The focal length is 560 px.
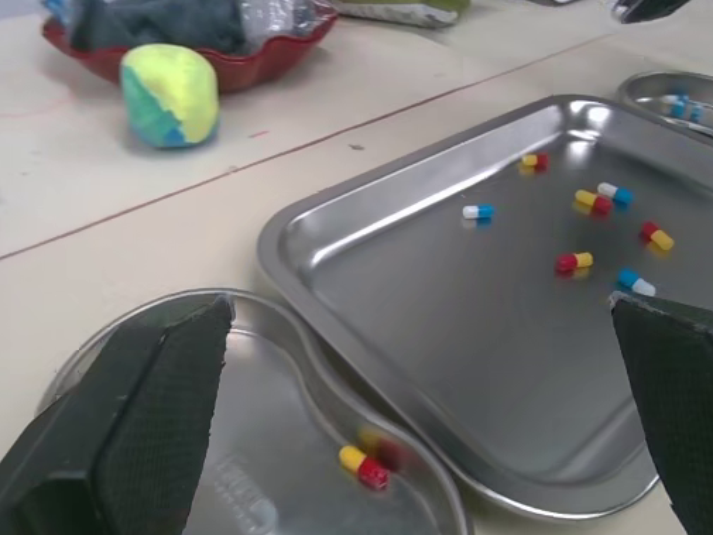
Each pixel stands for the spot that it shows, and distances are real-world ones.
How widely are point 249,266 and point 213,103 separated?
13.4 cm

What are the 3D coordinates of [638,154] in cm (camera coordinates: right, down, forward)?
(20.2, -8.1, 38.6)

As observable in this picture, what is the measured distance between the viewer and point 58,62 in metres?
0.497

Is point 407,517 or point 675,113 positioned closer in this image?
point 407,517

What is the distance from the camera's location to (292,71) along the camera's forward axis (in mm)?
492

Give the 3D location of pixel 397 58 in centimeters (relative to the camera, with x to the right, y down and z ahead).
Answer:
(3.9, -19.6, 51.6)

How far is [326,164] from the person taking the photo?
1.228 feet

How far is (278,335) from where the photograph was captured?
0.248 meters

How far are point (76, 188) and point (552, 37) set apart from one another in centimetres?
47.7

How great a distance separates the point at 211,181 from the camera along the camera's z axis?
14.11 inches

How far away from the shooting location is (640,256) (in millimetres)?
307

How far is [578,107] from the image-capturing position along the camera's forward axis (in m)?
0.406

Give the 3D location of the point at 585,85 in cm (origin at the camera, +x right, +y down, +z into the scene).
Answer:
(20.1, -16.0, 47.6)

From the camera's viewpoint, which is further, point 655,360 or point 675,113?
point 675,113

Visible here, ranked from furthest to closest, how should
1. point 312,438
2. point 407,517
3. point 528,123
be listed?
point 528,123
point 312,438
point 407,517

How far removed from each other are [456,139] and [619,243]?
4.72 inches

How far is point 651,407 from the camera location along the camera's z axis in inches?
3.36

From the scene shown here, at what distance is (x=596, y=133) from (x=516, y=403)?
25.8 cm

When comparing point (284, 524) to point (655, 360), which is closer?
point (655, 360)

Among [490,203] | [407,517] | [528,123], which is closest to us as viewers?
[407,517]

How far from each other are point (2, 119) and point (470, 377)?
39.5cm

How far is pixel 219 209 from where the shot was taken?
335 mm

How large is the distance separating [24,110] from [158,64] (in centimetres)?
15.6
